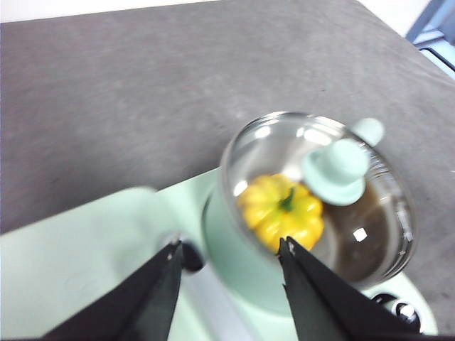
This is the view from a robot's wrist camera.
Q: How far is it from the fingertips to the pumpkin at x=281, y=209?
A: It measures 14.2 centimeters.
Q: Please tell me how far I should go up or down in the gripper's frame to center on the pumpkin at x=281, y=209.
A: Shift 5.2 centimeters down.
